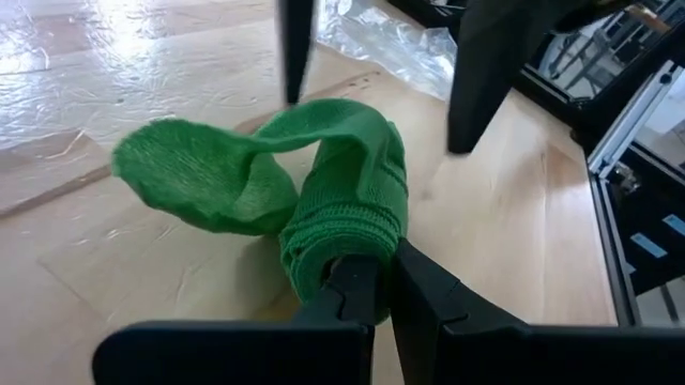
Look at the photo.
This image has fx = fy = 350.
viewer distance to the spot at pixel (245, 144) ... 9.8 centimeters
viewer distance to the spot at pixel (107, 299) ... 10.7 centimeters
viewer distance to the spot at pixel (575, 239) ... 26.6 centimeters
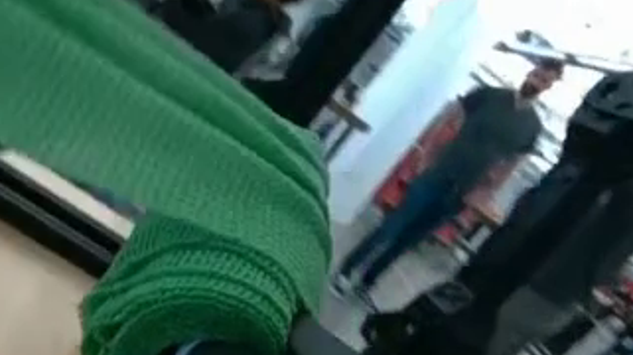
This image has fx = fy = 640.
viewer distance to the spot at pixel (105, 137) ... 9.9 centimeters
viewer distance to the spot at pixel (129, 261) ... 9.7 centimeters
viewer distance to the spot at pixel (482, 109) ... 328.2 centimeters
